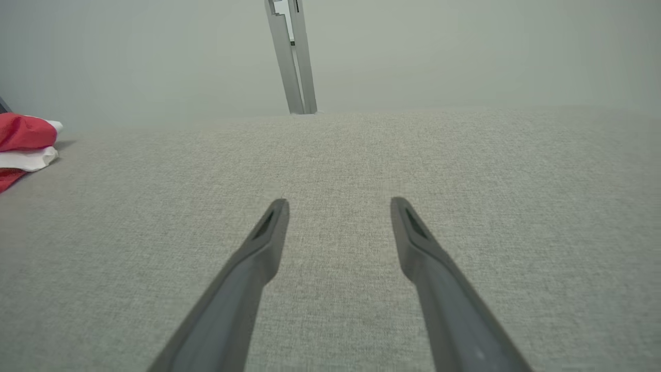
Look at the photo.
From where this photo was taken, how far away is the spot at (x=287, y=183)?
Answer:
23.2 cm.
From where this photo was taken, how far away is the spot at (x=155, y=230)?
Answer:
20.4 cm.
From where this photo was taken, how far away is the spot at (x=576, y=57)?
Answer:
52.2 cm.
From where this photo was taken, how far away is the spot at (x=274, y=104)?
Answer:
67.4 cm.
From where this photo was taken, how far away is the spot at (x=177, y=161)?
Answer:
28.4 cm.
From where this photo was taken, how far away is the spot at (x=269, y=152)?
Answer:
27.9 cm.
